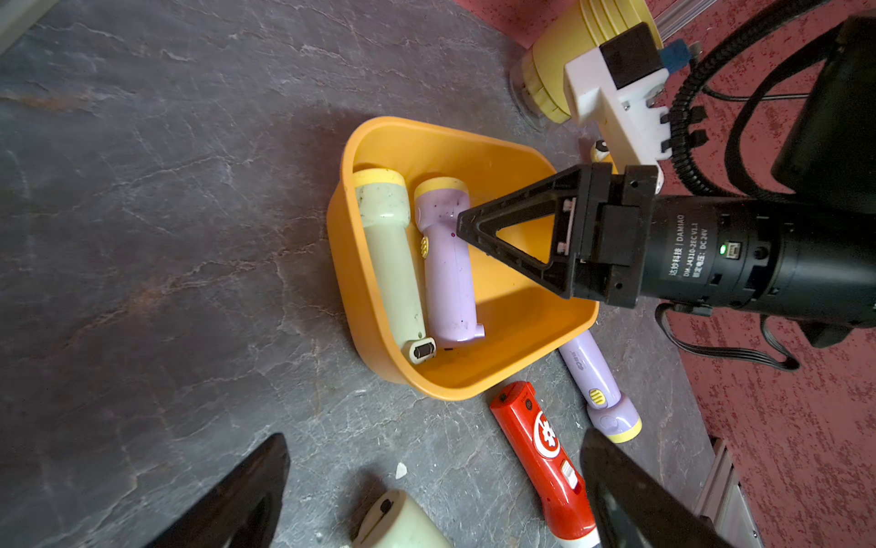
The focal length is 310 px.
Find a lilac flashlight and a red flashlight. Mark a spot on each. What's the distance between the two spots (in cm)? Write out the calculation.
Lilac flashlight: at (442, 192), depth ≈ 23.1 cm
Red flashlight: at (558, 482), depth ≈ 23.8 cm
Difference in the image plane ≈ 22.7 cm
Depth difference = 23.8 - 23.1 = 0.7 cm
Total distance = √(difference in the image plane² + depth difference²) = √(22.7² + 0.7²) = 22.7 cm
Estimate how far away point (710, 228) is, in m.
0.15
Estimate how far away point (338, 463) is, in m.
0.18
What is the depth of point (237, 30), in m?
0.22
